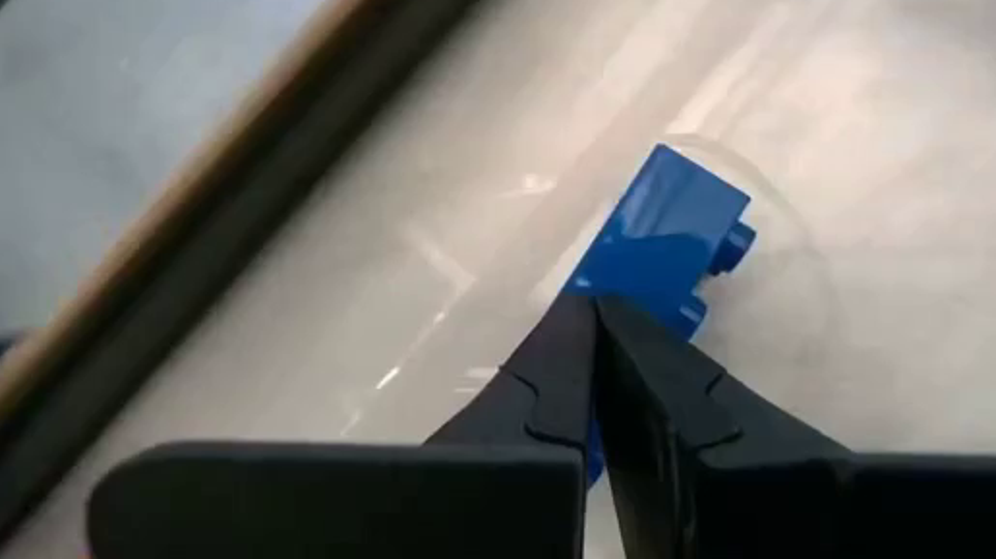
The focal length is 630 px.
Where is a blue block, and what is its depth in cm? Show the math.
Location: (666, 231)
Edges: (612, 215), (708, 276)
Apparent size = √((708 - 612)² + (276 - 215)²) = 114 px
Actual size ≈ 1.9 cm
Distance from the camera = focal length × actual size / apparent size = 630 × 1.9 / 114 = 10.5 cm
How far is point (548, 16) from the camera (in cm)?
14.8
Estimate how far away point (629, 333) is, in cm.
8.6
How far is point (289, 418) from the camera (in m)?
0.148
